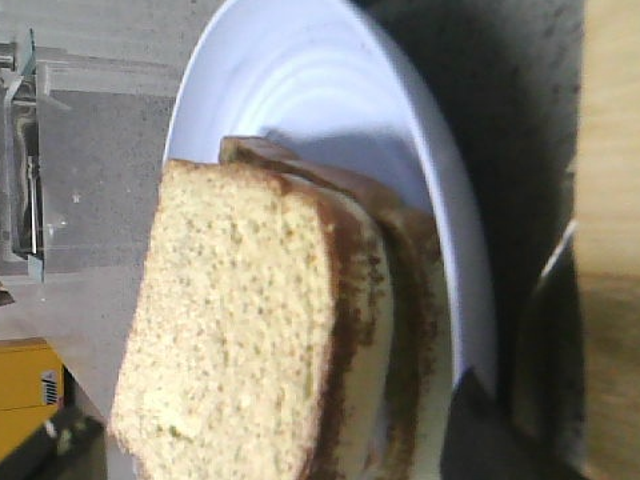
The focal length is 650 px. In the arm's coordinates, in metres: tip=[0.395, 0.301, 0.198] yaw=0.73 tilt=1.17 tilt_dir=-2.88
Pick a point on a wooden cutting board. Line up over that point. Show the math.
Wooden cutting board: at (631, 148)
Going straight down, the gripper lands at: (552, 422)
Offset right in the picture ≈ 0.030 m
Offset up in the picture ≈ 0.053 m
Picture right, in the arm's axes = (cos(yaw), sin(yaw)) = (cos(0.73), sin(0.73)) = (0.745, 0.667)
Picture up, in the arm's axes = (-sin(yaw), cos(yaw)) = (-0.667, 0.745)
Move = offset right × picture right + offset up × picture up = 0.030 × (0.745, 0.667) + 0.053 × (-0.667, 0.745) = (-0.013, 0.059) m
Target = tip + move = (0.395, 0.301) + (-0.013, 0.059) = (0.382, 0.360) m
Distance to move = √((-0.013)² + 0.059²) = 0.060 m
Lined up to begin with (within 0.02 m)? 0.060 ≥ 0.02, so no
